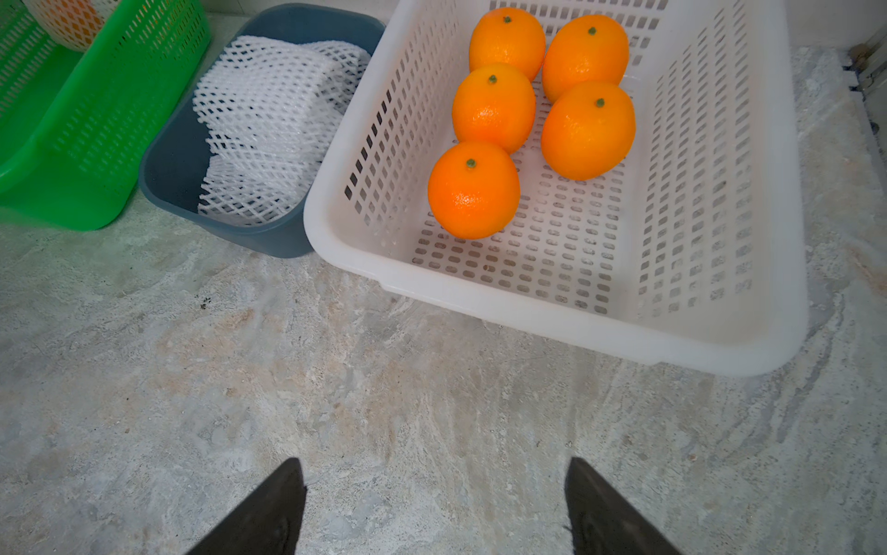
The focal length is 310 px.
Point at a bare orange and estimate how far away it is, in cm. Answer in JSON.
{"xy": [494, 102], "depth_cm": 26.4}
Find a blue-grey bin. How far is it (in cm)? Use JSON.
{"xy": [177, 157], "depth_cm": 28.9}
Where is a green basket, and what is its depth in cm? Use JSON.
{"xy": [88, 107], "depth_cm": 28.0}
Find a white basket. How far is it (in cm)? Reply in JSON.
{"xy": [645, 264], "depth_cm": 25.3}
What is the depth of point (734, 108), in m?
0.214
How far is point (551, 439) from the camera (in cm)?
23.4
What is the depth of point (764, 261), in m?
0.165
